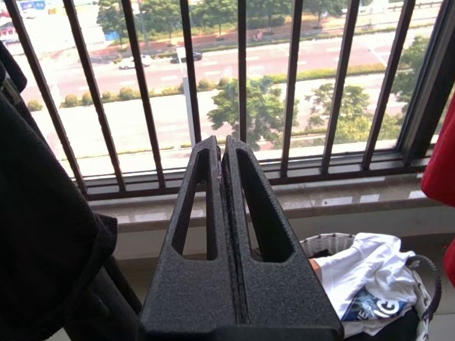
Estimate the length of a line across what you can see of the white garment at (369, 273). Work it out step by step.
True size: about 21.2 cm
Endpoints: (354, 238), (390, 321)
Size in pixels = sqrt((390 - 354)^2 + (321 - 238)^2) = 90 px
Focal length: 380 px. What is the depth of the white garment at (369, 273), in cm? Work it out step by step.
Depth = focal length * true size / size in pixels = 380 * 21.2 / 90 = 89.5 cm
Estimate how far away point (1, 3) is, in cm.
89.2
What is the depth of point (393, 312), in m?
0.842
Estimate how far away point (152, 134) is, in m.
1.118
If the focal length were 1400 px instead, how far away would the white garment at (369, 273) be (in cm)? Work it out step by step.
Depth = focal length * true size / size in pixels = 1400 * 21.2 / 90 = 329.8 cm
